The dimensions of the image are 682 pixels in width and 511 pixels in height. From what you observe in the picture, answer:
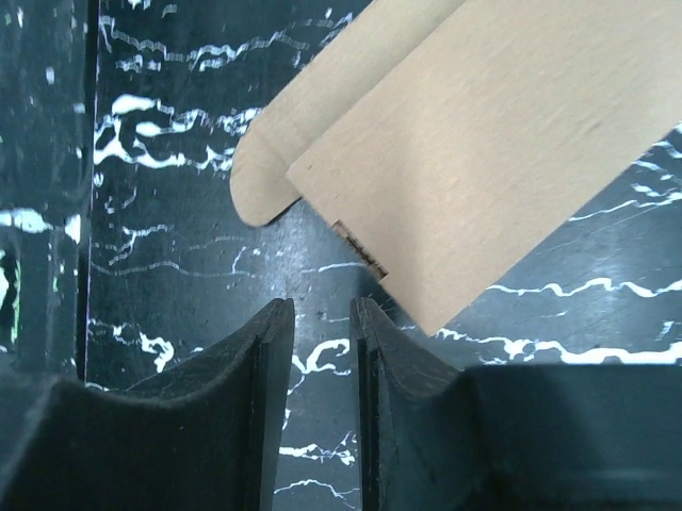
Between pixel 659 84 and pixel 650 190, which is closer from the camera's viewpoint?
pixel 659 84

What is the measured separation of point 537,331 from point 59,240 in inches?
10.99

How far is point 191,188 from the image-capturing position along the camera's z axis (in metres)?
0.24

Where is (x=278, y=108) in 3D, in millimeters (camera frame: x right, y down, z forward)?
(-33, -80, 222)

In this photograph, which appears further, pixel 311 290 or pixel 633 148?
pixel 311 290

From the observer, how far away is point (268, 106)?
222 mm

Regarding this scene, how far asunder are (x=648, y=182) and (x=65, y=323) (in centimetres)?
33.2

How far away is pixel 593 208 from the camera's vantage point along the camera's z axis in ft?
0.69

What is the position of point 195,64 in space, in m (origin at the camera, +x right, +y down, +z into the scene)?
(-0.083, -0.111, 0.237)

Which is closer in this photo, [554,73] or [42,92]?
[554,73]

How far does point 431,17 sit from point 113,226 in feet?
0.69

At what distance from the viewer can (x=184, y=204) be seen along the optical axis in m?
0.24

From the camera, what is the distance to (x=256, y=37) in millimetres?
232

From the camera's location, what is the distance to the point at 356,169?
0.17 m

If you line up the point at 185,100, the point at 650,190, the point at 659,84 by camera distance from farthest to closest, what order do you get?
the point at 185,100 → the point at 650,190 → the point at 659,84

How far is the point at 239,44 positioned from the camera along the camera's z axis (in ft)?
0.77

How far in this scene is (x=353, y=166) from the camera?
172mm

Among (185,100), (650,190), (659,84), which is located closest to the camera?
(659,84)

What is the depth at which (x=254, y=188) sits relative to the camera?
0.735 ft

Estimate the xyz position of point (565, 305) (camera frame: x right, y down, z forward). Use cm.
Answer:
(11.4, 2.3, 21.2)

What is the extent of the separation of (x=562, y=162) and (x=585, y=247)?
0.226ft

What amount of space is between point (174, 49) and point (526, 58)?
190 millimetres

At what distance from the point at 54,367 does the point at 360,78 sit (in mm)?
247
